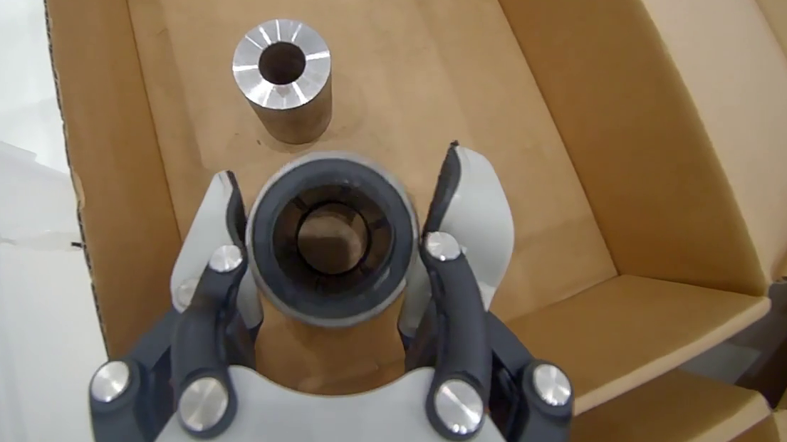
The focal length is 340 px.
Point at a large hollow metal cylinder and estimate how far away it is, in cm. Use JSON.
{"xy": [280, 62], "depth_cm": 13.7}
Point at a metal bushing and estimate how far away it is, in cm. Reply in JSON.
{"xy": [331, 240], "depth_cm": 16.2}
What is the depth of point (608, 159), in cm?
14.8
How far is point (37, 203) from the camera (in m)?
0.171
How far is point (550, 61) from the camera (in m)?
0.163
